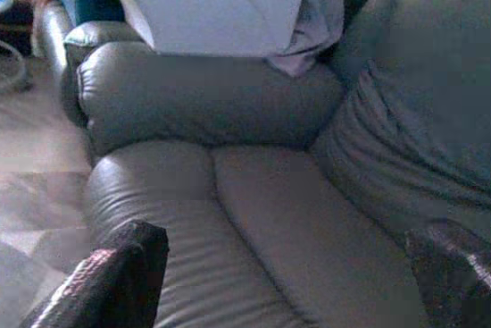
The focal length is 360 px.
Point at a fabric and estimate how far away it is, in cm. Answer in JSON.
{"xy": [211, 102], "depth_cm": 74.6}
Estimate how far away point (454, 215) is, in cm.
63.1
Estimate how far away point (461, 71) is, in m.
0.600
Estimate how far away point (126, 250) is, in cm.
7.6
